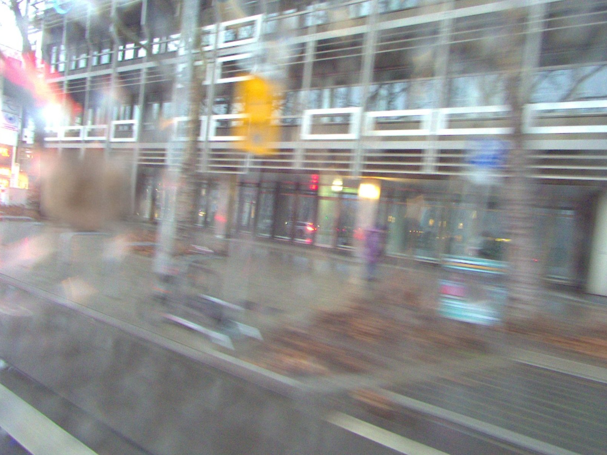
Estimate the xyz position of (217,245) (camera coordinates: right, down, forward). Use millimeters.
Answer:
(-2852, 576, 12369)

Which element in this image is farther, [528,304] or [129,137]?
[129,137]

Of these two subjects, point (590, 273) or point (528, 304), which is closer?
point (528, 304)

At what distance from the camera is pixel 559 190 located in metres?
13.9

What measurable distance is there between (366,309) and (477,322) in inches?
91.1

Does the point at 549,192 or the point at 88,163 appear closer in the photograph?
the point at 549,192

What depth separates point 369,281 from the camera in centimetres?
1031

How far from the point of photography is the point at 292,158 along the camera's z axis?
16098 millimetres

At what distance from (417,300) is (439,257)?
870 centimetres

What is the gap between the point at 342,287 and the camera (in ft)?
29.4

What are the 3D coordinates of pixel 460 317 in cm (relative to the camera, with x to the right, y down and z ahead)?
(227, 125, 537)

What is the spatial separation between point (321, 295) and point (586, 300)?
8.49m

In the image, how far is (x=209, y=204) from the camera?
22.6 m

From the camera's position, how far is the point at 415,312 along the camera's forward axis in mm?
7166

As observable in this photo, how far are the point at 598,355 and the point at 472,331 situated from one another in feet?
5.59

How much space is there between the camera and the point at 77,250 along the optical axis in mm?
10497

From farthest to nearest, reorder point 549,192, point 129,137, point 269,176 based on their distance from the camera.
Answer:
1. point 129,137
2. point 269,176
3. point 549,192

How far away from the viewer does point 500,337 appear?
5991 millimetres

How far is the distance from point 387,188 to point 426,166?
16.4ft

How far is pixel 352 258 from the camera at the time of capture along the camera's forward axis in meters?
15.7

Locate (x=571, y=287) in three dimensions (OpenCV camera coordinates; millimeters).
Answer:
(9714, 2099, 13532)

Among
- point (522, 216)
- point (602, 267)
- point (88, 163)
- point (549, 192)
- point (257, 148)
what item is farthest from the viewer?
point (88, 163)

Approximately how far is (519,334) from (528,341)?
0.20 meters
